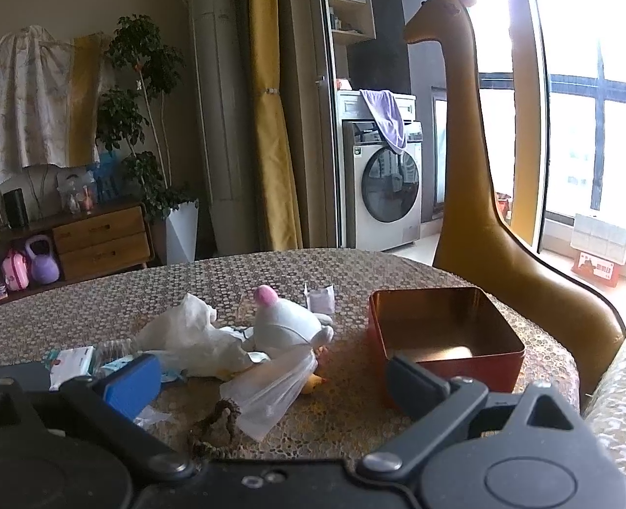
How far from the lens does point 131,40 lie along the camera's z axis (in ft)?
4.556

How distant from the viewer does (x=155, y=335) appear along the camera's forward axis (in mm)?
475

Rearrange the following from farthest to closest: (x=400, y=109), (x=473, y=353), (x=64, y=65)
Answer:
(x=400, y=109) → (x=64, y=65) → (x=473, y=353)

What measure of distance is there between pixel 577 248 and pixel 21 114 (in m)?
3.173

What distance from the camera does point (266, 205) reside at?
1.789 meters

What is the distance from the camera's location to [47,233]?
1.452 meters

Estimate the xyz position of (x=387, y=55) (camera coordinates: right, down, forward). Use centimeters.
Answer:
(51.8, -131.4, 212.7)

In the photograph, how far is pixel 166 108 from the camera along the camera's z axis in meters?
1.737

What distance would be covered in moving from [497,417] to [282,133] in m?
1.772

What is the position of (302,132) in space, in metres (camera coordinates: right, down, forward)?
(-0.041, -0.595, 1.709)

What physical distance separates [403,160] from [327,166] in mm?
563

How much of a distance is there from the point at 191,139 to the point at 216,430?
1807mm

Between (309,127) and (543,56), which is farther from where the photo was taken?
(309,127)

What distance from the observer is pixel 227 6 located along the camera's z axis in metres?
1.515

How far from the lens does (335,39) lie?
7.206 ft

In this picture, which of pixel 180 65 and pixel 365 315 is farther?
pixel 180 65

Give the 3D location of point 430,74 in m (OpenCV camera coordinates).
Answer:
(0.812, -1.207, 2.155)

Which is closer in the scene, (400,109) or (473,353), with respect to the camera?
(473,353)

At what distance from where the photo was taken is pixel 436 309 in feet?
1.696

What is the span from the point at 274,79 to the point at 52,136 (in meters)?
1.183

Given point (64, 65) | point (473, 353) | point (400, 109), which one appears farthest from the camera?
point (400, 109)

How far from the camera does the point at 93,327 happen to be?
556mm

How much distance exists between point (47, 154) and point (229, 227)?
108.1 cm
